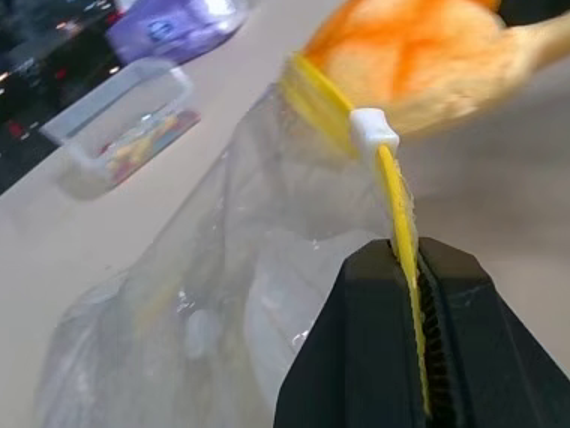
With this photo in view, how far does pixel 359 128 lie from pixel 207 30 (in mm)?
497

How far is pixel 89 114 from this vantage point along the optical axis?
1.722 ft

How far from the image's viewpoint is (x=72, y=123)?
517 millimetres

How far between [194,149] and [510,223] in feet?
0.850

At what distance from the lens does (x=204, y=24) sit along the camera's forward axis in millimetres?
579

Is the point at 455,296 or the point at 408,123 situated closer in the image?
the point at 455,296

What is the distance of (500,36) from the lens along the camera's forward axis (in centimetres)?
14.0

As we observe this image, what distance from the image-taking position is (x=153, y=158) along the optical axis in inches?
17.29

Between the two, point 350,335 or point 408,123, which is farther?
point 408,123

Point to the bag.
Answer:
[182, 373]

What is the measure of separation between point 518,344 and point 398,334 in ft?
0.046

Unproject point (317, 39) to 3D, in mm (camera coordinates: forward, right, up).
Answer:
(168, 9, 50)

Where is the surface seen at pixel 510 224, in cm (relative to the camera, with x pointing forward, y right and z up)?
(19.7, 7.8, -0.4)

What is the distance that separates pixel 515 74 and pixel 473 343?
0.098 metres

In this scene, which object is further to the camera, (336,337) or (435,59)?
(435,59)

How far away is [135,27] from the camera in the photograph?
58.8 centimetres

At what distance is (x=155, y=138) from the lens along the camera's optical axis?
0.450 metres

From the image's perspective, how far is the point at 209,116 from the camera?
44.7 centimetres
